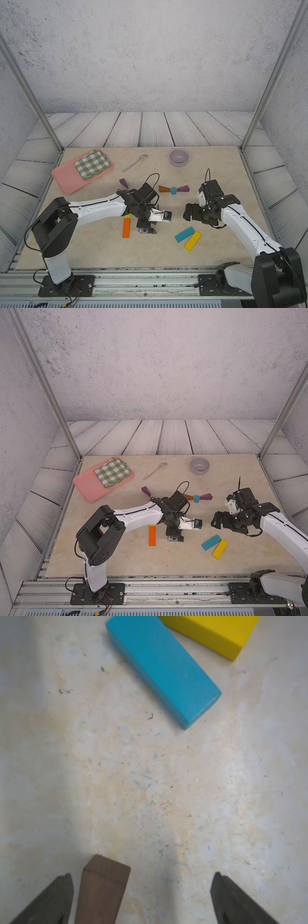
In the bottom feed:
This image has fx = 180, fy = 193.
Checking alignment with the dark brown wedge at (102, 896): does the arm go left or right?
It's left for the dark brown wedge at (102, 896).
